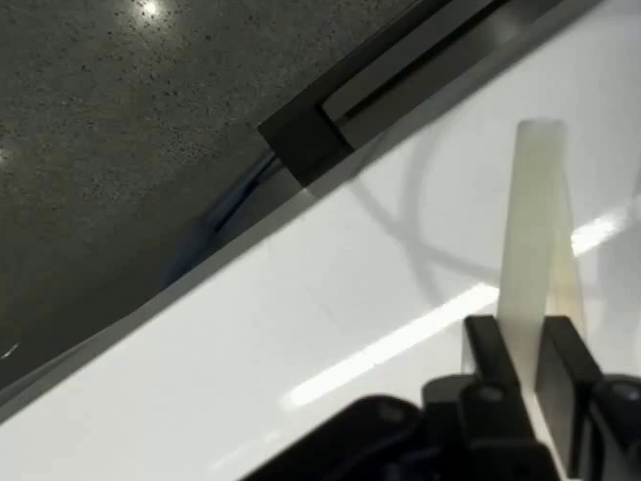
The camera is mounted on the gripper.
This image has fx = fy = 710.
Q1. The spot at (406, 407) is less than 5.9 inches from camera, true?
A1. yes

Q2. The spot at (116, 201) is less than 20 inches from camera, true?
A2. no

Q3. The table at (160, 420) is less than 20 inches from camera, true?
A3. yes

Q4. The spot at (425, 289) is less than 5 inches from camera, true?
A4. no

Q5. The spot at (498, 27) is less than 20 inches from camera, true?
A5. yes

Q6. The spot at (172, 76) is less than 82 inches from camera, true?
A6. yes

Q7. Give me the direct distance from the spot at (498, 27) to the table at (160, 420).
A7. roughly 9.8 inches

